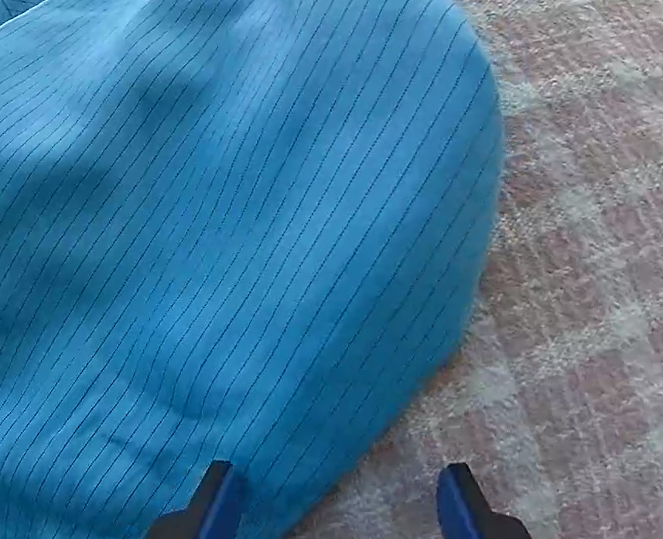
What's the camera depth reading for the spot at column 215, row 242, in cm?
12.0
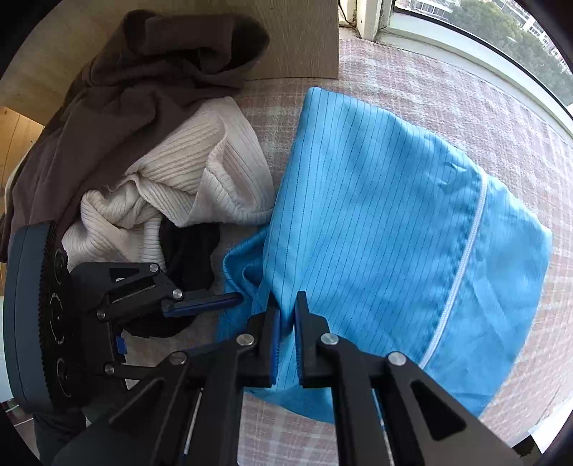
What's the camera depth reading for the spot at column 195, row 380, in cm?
5.8
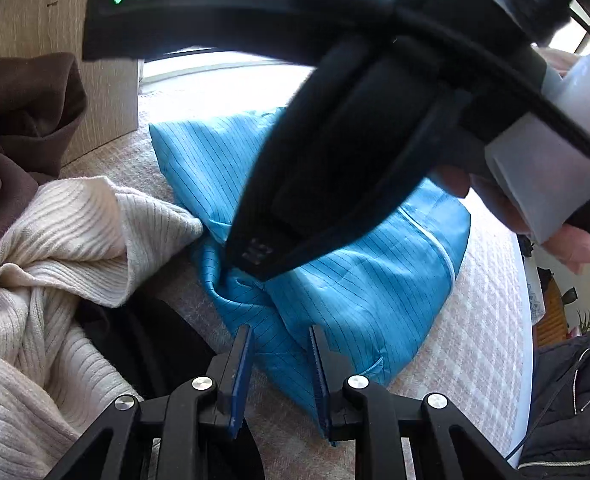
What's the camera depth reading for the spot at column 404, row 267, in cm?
16.3
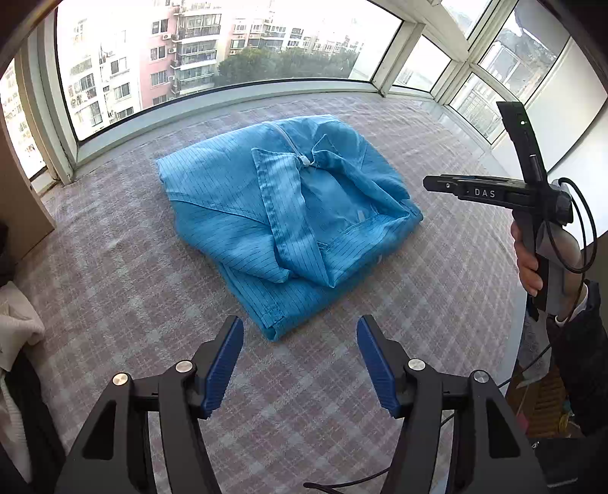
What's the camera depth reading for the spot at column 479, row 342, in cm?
24.1
